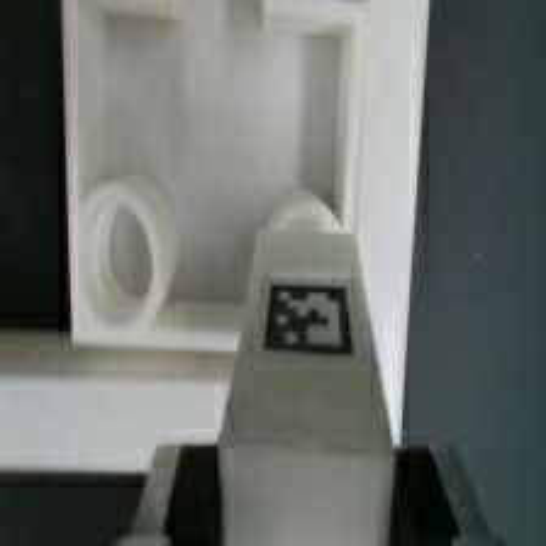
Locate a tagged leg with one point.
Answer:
(305, 330)

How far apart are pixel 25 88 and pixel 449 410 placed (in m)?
0.20

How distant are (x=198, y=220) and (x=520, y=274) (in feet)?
0.47

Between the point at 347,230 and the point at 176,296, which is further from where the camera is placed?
the point at 176,296

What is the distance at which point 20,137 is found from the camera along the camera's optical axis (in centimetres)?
16.0

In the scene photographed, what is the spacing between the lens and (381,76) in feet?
0.43

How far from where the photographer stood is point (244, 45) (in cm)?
15.6

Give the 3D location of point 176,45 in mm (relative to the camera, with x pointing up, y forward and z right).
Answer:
(51, 155, -40)

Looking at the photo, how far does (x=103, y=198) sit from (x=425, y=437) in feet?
0.49

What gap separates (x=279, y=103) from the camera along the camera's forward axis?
0.16 m

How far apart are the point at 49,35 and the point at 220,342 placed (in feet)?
0.32

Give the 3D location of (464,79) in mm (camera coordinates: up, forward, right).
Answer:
(44, 161, 78)

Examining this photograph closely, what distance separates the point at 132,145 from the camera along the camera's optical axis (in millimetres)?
159

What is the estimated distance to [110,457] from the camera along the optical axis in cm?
14.5

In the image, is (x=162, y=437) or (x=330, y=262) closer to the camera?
(x=330, y=262)

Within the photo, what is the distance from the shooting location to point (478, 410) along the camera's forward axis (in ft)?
0.58

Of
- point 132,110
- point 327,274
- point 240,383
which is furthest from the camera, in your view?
point 132,110

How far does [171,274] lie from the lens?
0.497 ft
